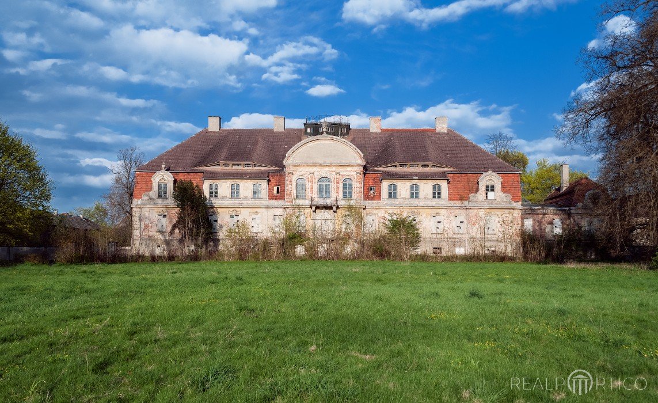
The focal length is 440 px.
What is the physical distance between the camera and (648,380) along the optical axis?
5.53 m

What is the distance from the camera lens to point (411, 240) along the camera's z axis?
30422 millimetres

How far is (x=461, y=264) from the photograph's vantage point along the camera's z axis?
25.2 metres

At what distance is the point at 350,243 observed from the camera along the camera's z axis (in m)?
31.4

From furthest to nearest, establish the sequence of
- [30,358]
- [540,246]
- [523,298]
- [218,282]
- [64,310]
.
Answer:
1. [540,246]
2. [218,282]
3. [523,298]
4. [64,310]
5. [30,358]

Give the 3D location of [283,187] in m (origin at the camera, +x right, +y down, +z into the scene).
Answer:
(-4.33, -1.29, 41.50)

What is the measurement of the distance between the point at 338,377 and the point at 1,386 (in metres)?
4.11

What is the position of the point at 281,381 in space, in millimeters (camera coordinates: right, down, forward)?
(-587, 2239, 5422)

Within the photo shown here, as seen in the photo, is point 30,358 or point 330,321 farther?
point 330,321

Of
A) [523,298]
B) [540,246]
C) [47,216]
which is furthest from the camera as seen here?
[47,216]

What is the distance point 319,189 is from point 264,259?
1376 centimetres

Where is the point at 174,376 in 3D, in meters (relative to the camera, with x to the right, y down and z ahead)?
(-2.02, 2.29, 5.70)

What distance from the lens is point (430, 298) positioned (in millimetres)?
11633

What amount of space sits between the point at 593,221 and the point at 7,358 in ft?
149

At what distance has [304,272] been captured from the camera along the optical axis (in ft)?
62.3

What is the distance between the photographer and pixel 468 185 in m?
40.5

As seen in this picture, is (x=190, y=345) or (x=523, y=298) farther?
(x=523, y=298)

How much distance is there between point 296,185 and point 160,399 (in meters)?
36.1

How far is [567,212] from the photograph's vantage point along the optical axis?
4219 centimetres

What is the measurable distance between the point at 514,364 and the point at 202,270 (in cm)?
1645

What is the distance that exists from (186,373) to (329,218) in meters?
34.6

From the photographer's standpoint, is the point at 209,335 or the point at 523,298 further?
the point at 523,298

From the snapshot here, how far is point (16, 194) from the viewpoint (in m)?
32.6
